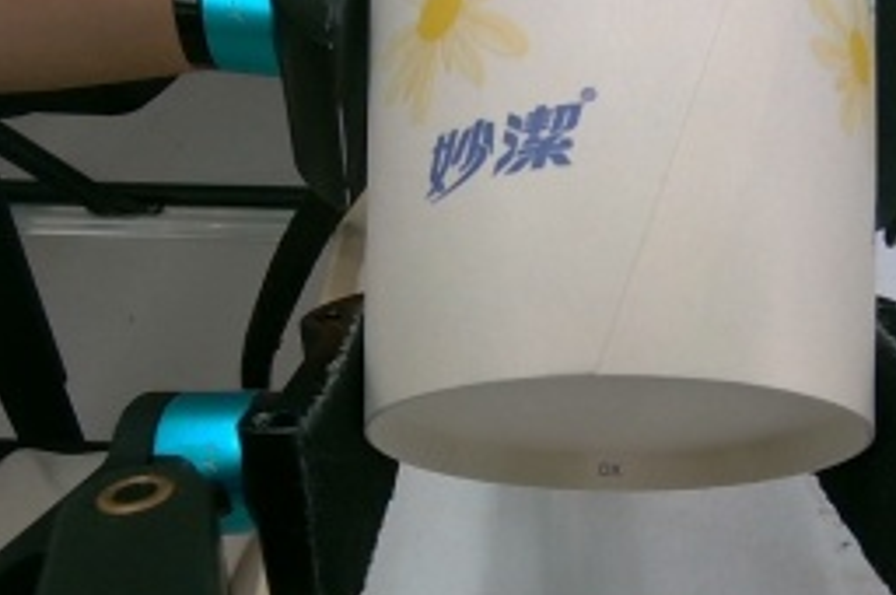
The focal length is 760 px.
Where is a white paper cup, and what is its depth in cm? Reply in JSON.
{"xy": [621, 187], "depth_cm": 6.9}
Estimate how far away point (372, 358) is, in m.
0.085
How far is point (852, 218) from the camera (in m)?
0.078
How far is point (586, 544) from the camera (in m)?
0.205
